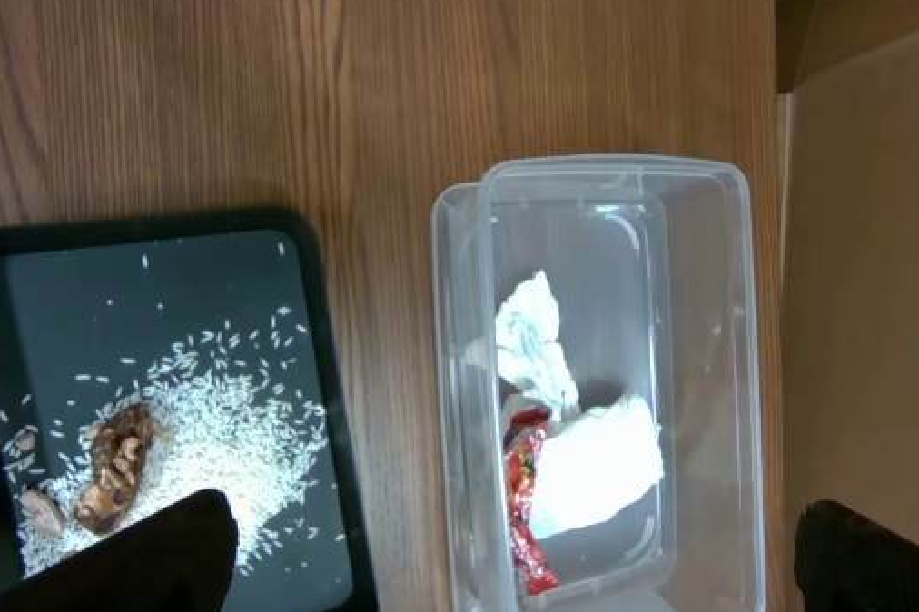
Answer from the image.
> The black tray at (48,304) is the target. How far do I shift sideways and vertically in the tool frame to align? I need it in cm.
To center the black tray at (48,304) on the tool axis, the gripper moves 25.8 cm to the left and 6.2 cm down.
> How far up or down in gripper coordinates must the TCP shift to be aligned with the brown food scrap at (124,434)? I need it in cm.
In the gripper frame, the vertical correction needed to align with the brown food scrap at (124,434) is 12.7 cm down.
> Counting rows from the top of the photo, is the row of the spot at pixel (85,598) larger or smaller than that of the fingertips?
The row number is larger for the spot at pixel (85,598).
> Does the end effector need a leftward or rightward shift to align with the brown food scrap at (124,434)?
Left, judging by the image.
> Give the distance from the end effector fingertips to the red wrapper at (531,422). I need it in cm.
About 28.6 cm.
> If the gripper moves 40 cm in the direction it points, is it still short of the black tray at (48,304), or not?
no
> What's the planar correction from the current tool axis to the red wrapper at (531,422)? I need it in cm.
Aligning the claw with the red wrapper at (531,422) in the gripper's own frame takes 0.7 cm to the right and 15.6 cm down.
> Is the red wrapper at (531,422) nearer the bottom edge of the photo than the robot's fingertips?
No.
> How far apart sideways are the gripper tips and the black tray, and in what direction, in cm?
25.8 cm to the left to line up with the black tray.
